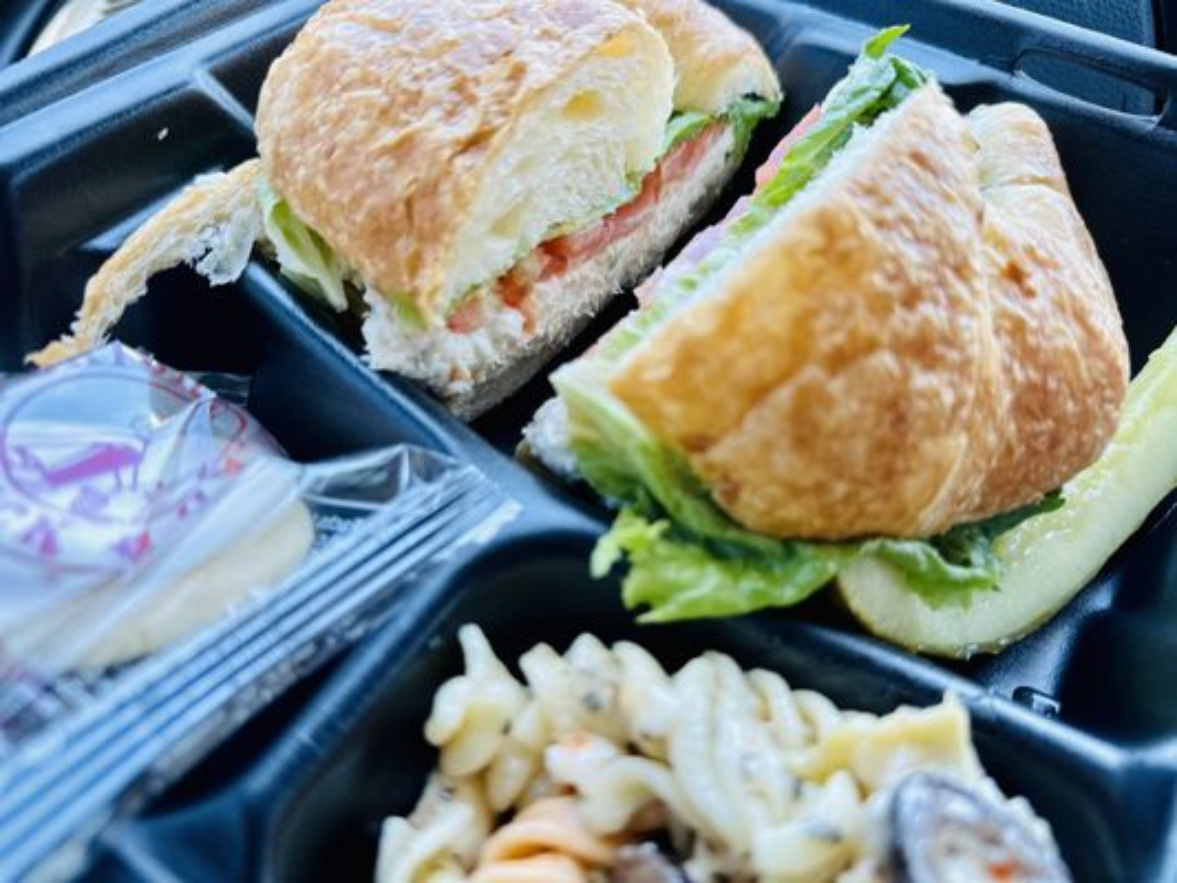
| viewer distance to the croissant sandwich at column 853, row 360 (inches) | 12.5 |
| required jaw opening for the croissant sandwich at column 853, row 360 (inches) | 2.9 |
